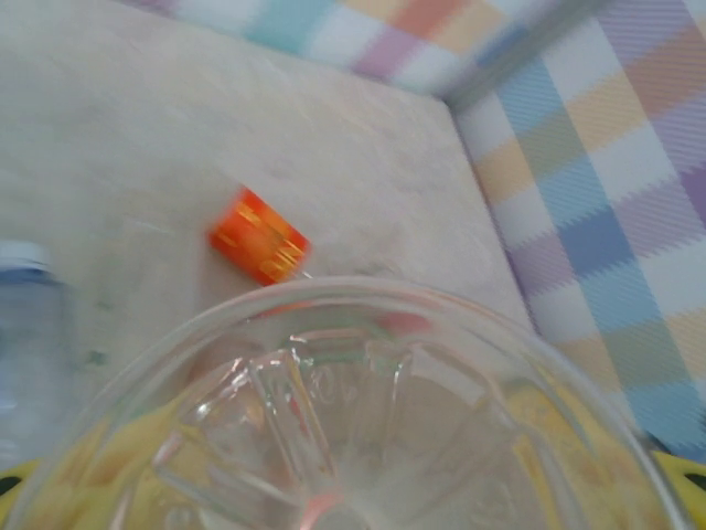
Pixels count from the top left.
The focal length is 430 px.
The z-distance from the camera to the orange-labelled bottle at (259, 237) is thirty-five centimetres.
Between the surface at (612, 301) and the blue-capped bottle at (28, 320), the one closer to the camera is the blue-capped bottle at (28, 320).
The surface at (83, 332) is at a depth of thirty centimetres.
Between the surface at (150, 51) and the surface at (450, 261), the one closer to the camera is the surface at (150, 51).
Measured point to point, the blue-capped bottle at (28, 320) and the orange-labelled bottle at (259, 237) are seventeen centimetres apart.
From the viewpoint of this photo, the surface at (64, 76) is thirty-six centimetres away.
